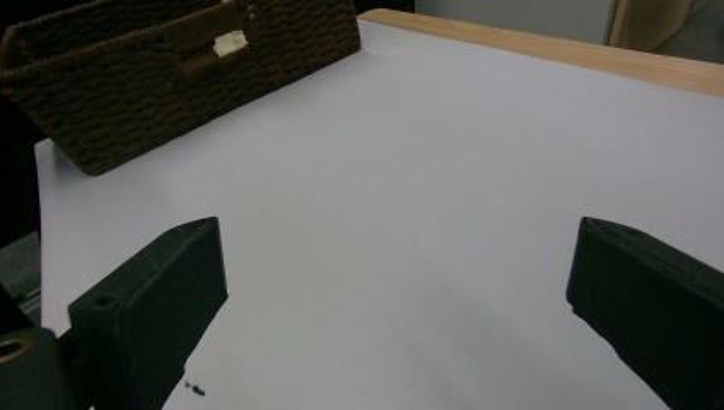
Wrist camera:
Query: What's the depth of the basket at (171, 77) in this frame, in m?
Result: That's 0.395m.
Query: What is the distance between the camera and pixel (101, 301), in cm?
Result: About 6.1cm from the camera.
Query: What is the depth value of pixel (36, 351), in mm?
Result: Looks like 54mm.
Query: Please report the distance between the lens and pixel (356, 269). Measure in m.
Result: Looks like 0.241m.
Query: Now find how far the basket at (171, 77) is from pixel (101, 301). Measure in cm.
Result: Somewhere around 40.1cm.
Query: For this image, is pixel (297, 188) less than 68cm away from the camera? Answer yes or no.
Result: yes
